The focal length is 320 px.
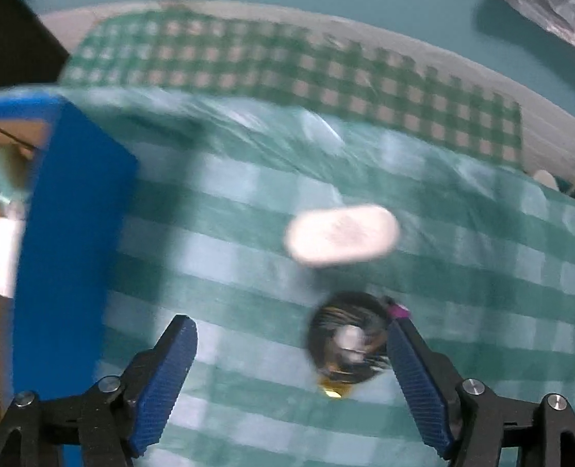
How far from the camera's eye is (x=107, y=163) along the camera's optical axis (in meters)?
0.186

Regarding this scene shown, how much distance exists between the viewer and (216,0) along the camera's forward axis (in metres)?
0.583

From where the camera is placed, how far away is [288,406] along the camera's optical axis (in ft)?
0.687

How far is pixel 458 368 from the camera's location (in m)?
0.211

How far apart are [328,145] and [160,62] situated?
0.618m

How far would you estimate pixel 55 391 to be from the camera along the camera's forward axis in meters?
0.148

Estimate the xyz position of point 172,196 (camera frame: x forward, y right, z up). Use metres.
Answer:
(0.230, -0.088, 0.028)

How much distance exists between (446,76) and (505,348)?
2.054ft

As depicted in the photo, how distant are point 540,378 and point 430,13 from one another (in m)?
0.636

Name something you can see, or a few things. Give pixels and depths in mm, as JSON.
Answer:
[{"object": "green checked cloth", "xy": [253, 422], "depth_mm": 208}]

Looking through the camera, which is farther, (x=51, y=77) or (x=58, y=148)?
(x=51, y=77)

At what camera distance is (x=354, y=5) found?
52.3 centimetres

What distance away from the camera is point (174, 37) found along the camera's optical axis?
62.4 cm

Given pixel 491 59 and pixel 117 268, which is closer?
pixel 117 268

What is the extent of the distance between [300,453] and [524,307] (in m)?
0.226

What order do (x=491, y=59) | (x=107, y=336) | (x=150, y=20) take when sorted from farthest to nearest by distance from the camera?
(x=150, y=20) > (x=491, y=59) > (x=107, y=336)

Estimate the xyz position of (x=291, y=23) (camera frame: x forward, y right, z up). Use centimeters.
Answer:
(60.2, 0.6, 47.2)

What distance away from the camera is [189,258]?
0.224 metres
